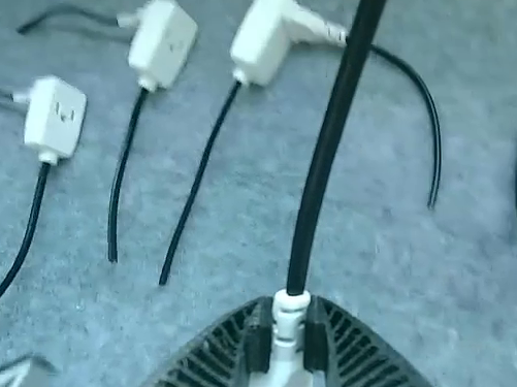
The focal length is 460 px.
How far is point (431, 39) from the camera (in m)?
0.265
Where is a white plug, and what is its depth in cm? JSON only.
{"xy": [275, 24], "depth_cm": 27.5}
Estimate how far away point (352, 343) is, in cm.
10.8
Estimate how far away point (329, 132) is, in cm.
10.8
